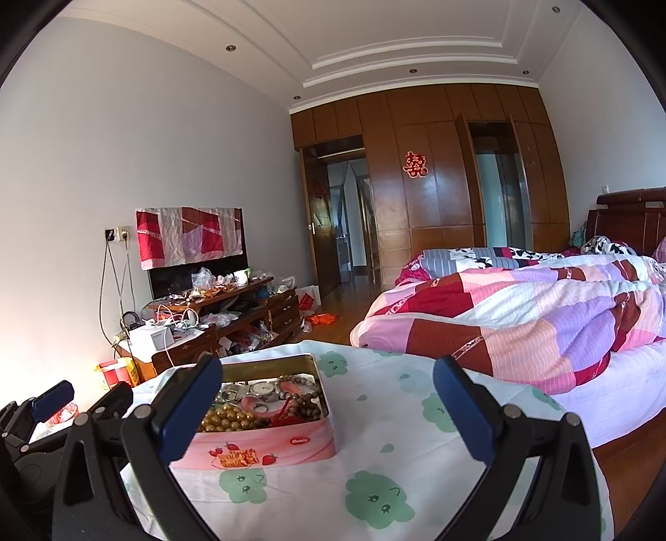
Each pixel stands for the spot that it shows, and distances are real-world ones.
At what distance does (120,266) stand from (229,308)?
809mm

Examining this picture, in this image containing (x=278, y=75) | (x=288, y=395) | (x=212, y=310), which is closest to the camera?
(x=288, y=395)

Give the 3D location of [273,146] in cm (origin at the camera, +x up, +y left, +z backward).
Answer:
(163.0, 60.9, -267.2)

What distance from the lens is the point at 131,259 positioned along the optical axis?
1192mm

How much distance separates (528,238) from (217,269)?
316.1 cm

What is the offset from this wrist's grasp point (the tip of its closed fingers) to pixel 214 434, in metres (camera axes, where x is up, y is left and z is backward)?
(-0.091, 0.095, -0.045)

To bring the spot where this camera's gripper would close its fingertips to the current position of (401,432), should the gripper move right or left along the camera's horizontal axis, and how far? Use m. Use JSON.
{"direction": "right", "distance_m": 0.073}

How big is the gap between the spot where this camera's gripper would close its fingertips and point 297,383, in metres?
0.222

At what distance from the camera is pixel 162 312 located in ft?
4.176

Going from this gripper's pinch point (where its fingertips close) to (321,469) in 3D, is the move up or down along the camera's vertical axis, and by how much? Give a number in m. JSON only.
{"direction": "down", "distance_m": 0.126}

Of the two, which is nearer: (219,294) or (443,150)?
(219,294)

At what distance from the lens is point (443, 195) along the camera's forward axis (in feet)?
8.551

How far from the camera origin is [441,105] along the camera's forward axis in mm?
2330

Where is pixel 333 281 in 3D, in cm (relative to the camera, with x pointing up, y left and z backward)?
(3.2, -12.7, -379.5)

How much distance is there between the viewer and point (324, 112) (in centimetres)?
291.1

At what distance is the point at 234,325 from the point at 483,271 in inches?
52.72

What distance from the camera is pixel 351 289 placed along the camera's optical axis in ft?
12.451

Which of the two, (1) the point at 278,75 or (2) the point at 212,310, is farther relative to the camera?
(1) the point at 278,75

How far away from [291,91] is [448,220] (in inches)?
99.39

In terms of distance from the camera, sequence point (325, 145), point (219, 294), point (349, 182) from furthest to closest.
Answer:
point (349, 182)
point (325, 145)
point (219, 294)

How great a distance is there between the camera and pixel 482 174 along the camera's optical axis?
292.4 centimetres

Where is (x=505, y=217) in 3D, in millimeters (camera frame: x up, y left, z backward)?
(953, -2601, -2904)

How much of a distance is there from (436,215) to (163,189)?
2730 mm

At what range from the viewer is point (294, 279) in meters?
2.060

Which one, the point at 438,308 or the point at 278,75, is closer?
the point at 438,308

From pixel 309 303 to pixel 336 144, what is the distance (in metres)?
2.200

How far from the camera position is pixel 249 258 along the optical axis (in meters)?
2.224
